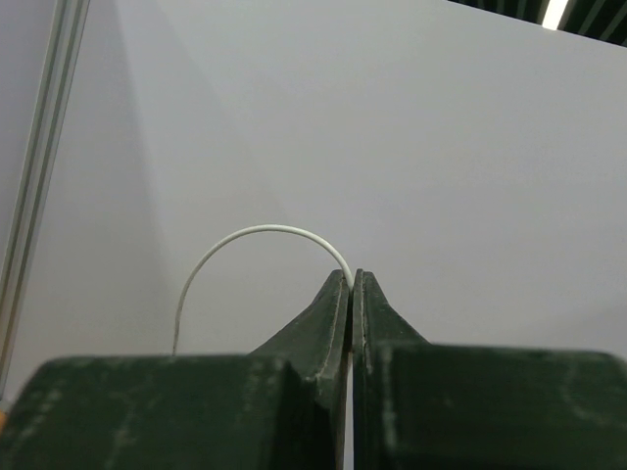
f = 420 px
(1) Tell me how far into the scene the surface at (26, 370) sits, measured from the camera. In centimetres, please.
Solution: 87.9
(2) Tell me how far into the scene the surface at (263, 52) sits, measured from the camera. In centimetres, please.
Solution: 63.2
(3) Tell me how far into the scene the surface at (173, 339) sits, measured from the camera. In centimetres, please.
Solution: 73.5
